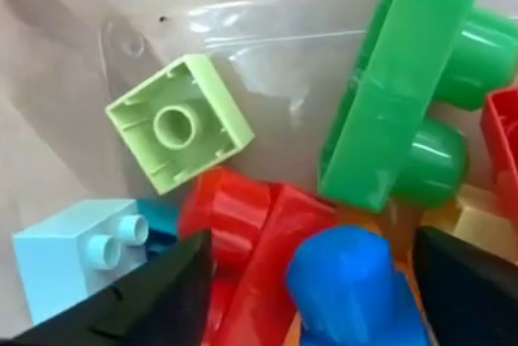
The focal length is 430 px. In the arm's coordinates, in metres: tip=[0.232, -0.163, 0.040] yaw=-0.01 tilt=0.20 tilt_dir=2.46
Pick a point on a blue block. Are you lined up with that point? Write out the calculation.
Blue block: at (343, 293)
Going straight down, the gripper lands at: (322, 253)
Error right in the image ~ 0.006 m
Error up in the image ~ -0.005 m
Image right, in the arm's axes = (cos(yaw), sin(yaw)) = (cos(-0.01), sin(-0.01)) = (1.000, -0.010)
Image up, in the arm's axes = (-sin(yaw), cos(yaw)) = (0.010, 1.000)
Move = error right * image right + error up * image up = 0.006 * (1.000, -0.010) + (-0.005) * (0.010, 1.000) = (0.006, -0.005) m
New position = tip + move = (0.232, -0.163) + (0.006, -0.005) = (0.238, -0.168) m
Length of the move = sqrt(0.006**2 + (-0.005)**2) = 0.008 m
Lined up (within 0.02 m)? 0.008 < 0.02, so yes
